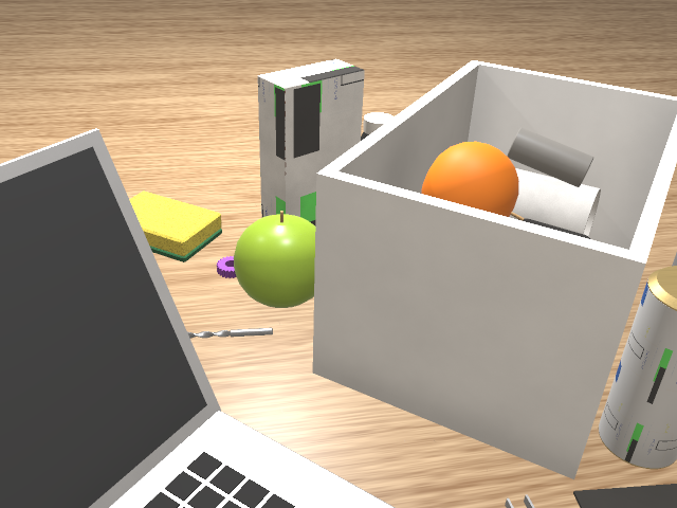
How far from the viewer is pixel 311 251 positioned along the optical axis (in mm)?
557

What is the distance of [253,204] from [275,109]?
0.198 meters

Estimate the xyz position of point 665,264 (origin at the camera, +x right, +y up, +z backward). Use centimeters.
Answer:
(32.6, -1.0, -67.8)

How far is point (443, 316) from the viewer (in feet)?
1.437

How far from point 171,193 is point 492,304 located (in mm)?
462

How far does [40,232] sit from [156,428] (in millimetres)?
142

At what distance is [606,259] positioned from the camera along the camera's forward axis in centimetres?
36.6

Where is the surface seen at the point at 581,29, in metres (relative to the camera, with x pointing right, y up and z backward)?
(0.528, 0.489, -1.479)

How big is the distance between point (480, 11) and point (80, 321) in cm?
142.5

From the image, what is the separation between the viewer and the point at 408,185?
0.569 m

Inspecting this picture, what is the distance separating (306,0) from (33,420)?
143.2 cm

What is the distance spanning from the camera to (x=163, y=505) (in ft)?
1.327

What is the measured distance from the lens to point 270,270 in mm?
547

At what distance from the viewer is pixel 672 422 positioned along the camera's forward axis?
0.429m

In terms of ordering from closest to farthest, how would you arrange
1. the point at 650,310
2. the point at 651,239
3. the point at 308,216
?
the point at 651,239 < the point at 650,310 < the point at 308,216

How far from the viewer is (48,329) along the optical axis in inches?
14.95

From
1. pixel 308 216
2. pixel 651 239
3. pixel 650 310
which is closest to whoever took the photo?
pixel 651 239

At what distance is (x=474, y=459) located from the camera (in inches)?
18.06

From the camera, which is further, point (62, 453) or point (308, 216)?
point (308, 216)

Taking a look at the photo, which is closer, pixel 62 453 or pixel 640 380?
pixel 62 453

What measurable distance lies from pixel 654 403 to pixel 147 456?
0.319 metres

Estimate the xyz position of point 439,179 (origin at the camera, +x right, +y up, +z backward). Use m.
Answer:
(0.073, 0.054, -0.489)

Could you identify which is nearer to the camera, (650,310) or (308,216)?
(650,310)
